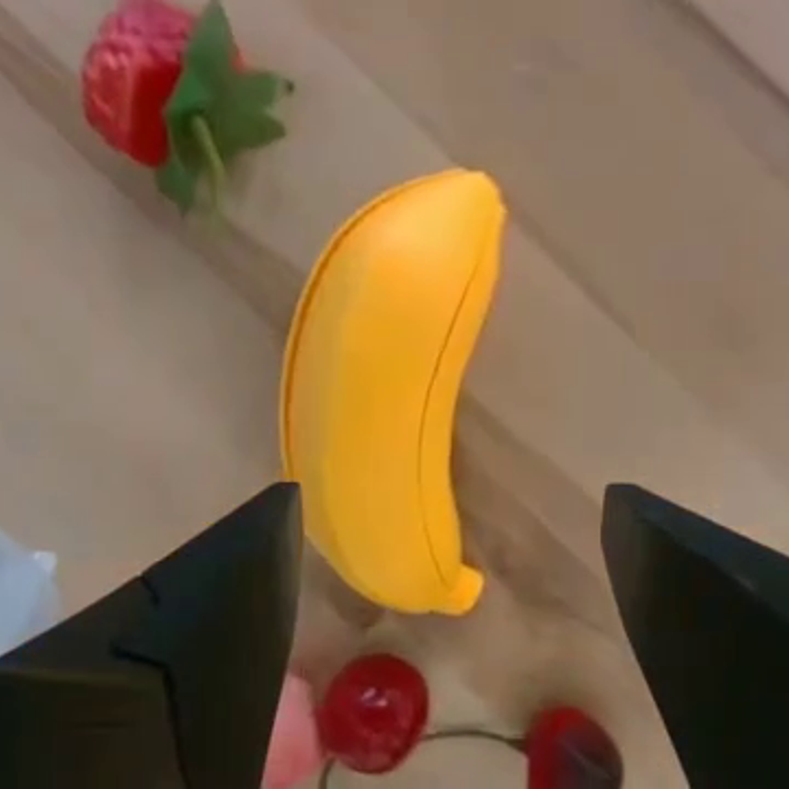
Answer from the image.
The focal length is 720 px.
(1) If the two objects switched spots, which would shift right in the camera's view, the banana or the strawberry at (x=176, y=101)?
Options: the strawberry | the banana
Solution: the strawberry
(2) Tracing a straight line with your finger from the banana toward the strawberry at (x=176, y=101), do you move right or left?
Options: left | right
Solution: left
